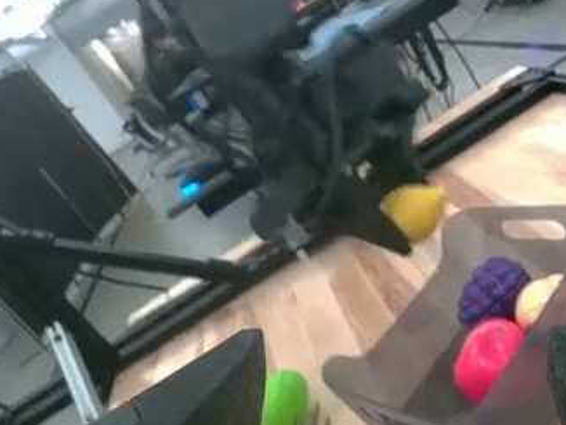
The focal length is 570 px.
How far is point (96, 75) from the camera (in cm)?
458.4
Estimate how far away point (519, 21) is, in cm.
422.4
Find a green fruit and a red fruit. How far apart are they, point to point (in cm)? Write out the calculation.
Green fruit: pixel (285, 392), depth ≈ 47.4 cm
Red fruit: pixel (493, 340), depth ≈ 37.5 cm
Gap across the image ≈ 16.2 cm
Depth gap = 47.4 - 37.5 = 9.9 cm
Straight-line distance = √(gap across the image² + depth gap²) = √(16.2² + 9.9²) = 19.0 cm
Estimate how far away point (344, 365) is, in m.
0.410
